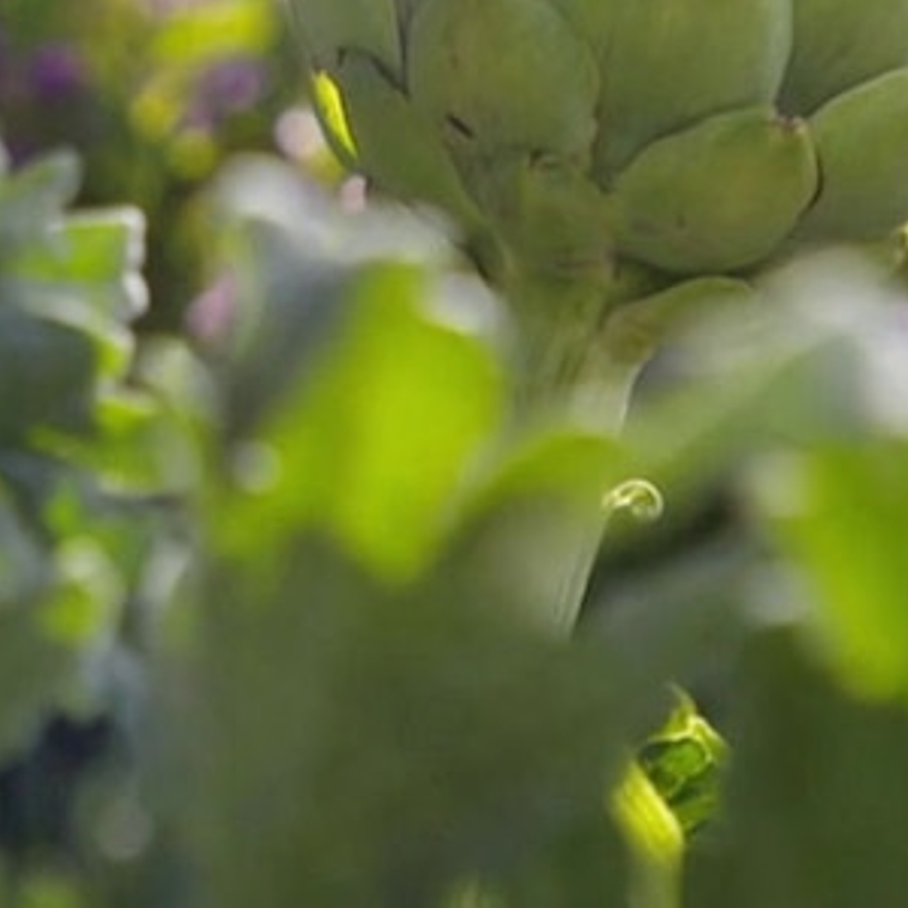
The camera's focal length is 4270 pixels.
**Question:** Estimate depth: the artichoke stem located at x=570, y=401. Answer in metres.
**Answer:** 0.550m.

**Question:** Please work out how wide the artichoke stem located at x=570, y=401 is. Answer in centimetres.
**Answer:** 1.5cm.

